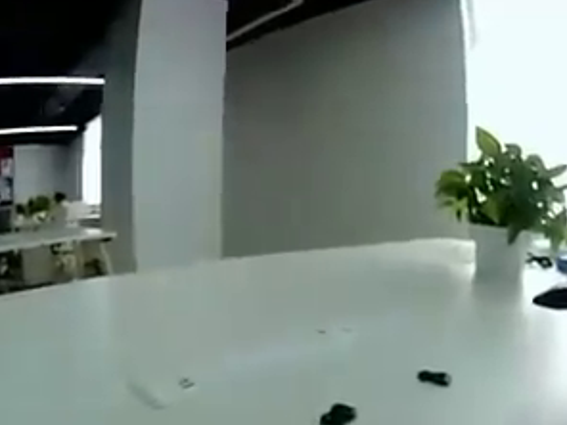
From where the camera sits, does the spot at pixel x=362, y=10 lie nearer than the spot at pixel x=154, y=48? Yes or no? no
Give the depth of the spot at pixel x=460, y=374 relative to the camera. 0.36 m
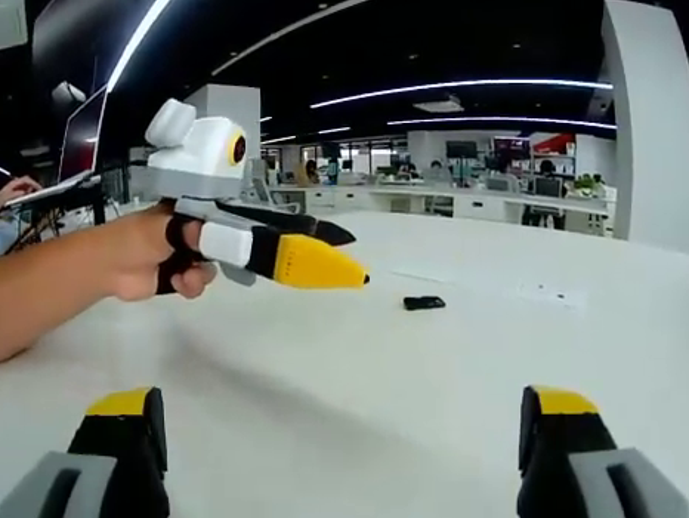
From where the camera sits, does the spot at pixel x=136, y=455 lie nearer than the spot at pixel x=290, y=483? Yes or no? yes
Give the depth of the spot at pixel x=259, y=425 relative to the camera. 0.16 m
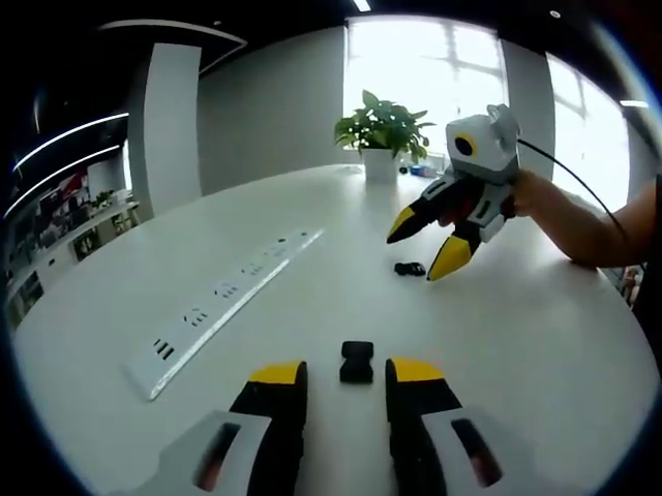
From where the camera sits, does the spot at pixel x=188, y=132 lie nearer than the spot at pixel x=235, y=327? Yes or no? no
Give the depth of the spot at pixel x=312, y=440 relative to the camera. 0.08 m
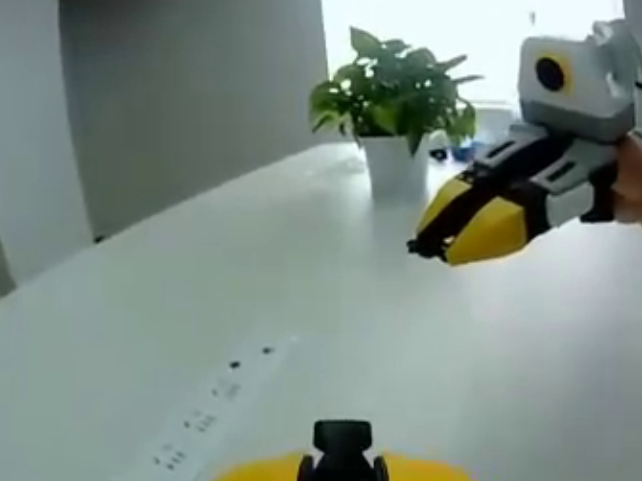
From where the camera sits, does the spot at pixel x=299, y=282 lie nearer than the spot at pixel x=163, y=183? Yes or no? yes
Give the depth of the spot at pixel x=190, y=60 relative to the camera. 2.42 m
